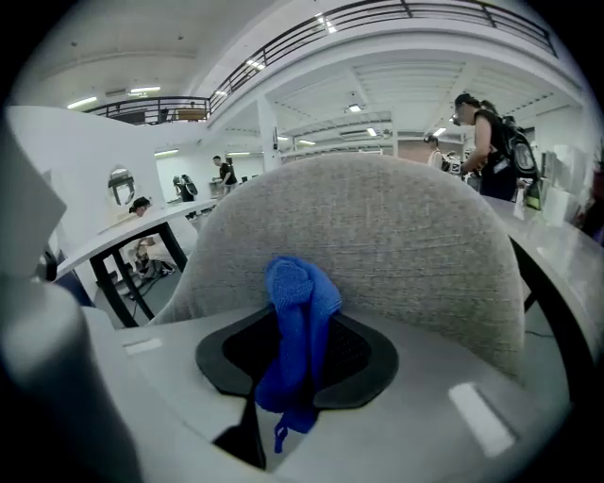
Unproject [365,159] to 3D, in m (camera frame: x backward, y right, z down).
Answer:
(-0.083, 0.042, -0.051)

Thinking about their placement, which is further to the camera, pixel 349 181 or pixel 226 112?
pixel 226 112

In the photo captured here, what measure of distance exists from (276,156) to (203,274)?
273.8cm

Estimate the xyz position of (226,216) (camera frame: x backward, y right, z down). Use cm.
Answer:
(-12.2, -6.9, -1.8)

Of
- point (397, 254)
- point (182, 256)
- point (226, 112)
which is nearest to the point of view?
point (397, 254)

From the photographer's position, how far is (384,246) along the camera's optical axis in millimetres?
78

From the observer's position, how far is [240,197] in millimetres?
118

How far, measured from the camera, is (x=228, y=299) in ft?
0.428

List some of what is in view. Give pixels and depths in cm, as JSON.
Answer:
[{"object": "cloth", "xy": [300, 292], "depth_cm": 8.4}]

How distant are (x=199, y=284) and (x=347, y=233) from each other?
0.156 metres

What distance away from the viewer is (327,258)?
3.64 inches

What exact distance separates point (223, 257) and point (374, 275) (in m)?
0.128

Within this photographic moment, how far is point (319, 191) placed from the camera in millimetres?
95

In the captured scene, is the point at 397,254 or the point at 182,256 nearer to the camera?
the point at 397,254

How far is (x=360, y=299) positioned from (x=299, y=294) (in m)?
0.043

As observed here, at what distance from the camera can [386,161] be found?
0.079m

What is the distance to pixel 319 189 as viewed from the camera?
0.312ft

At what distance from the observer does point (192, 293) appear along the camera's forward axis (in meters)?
0.131
